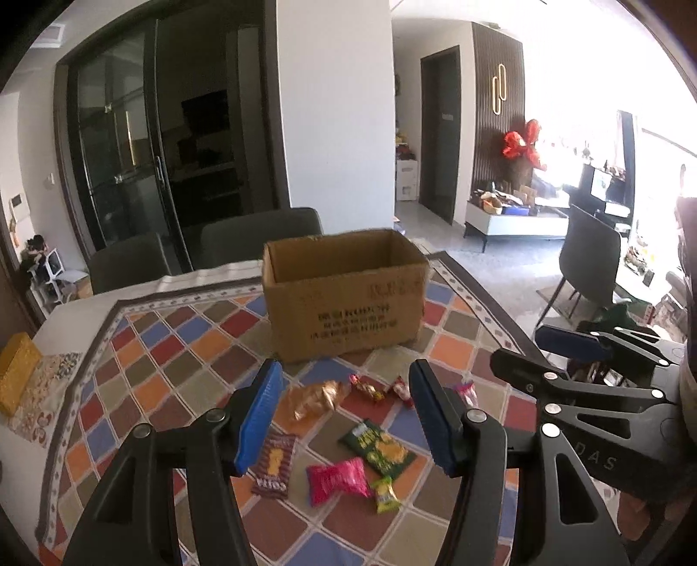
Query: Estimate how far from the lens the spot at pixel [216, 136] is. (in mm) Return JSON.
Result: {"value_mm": 2543}
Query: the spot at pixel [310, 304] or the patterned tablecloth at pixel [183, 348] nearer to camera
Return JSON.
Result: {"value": "spot at pixel [310, 304]"}
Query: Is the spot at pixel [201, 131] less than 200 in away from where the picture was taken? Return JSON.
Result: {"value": true}
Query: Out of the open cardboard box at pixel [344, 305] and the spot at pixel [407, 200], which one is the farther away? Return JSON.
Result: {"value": "spot at pixel [407, 200]"}
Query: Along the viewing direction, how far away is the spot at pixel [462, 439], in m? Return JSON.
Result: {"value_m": 0.067}
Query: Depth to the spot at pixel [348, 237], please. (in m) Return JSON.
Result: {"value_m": 0.463}
